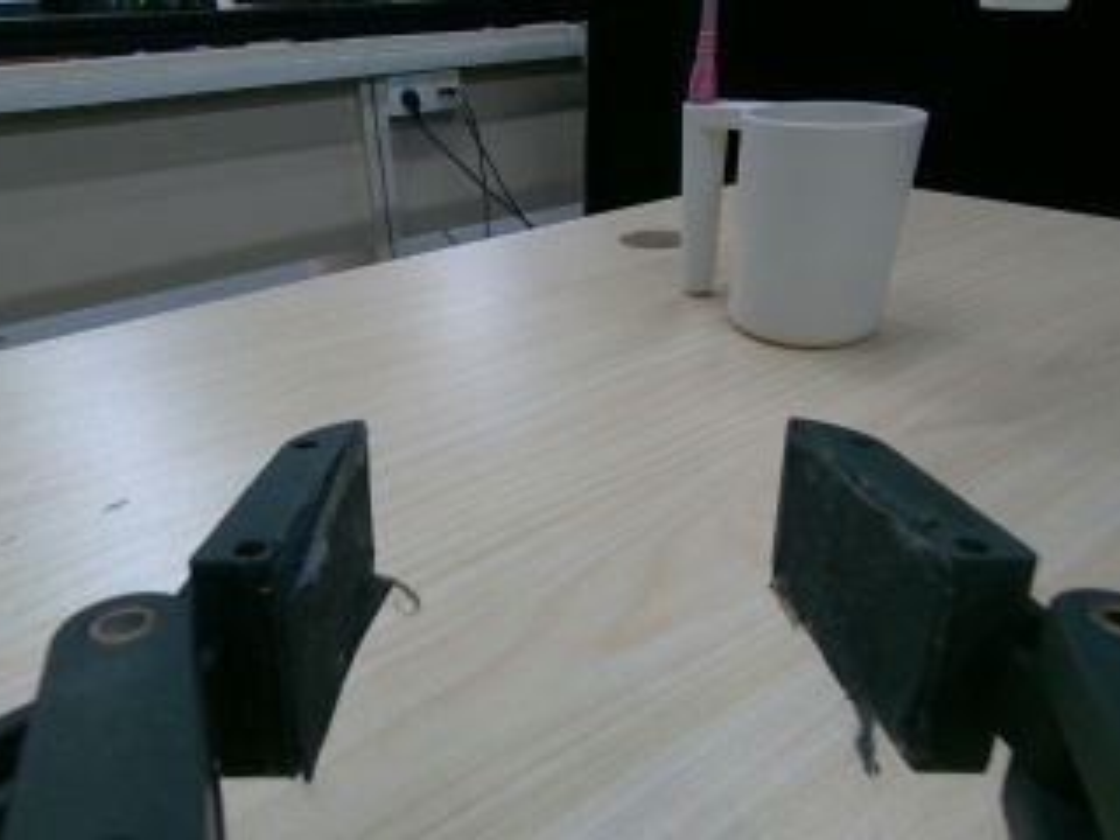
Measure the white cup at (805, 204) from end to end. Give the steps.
True size ≈ 11.7 cm
Endpoints: (805, 103), (805, 344)
Size in pixels = 344 − 103 = 241 px
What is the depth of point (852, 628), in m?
0.09
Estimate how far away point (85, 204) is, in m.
1.35
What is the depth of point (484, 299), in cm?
42.9
